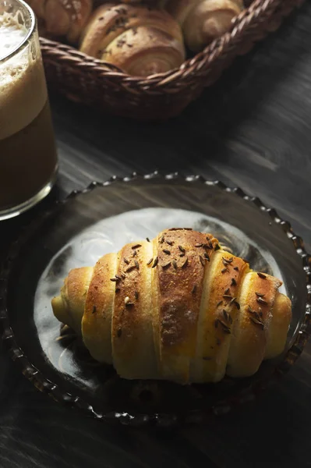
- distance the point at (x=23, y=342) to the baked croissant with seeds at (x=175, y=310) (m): 0.10
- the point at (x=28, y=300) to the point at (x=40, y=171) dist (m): 0.11
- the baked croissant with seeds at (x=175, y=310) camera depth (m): 0.45
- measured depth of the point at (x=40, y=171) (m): 0.59
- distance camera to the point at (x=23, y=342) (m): 0.50
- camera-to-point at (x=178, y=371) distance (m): 0.46
